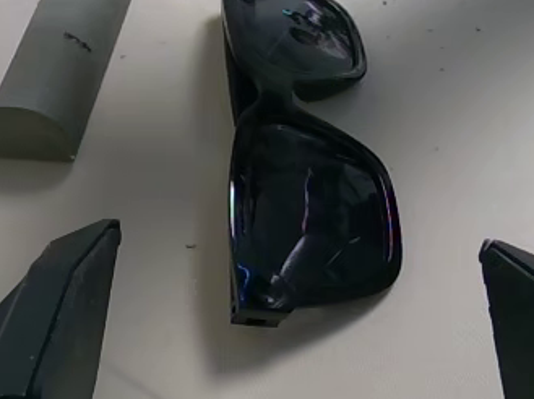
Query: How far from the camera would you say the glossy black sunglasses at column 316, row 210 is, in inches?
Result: Looks like 7.2 in.
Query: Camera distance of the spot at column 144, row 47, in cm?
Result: The spot at column 144, row 47 sits about 24.3 cm away.
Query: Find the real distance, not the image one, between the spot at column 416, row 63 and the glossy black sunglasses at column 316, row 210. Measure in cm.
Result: Best guess: 8.3 cm.
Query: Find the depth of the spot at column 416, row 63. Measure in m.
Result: I'd estimate 0.234 m.
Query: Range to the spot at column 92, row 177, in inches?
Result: Depth: 8.2 in.
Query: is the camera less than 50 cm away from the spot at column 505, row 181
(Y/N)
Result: Y.
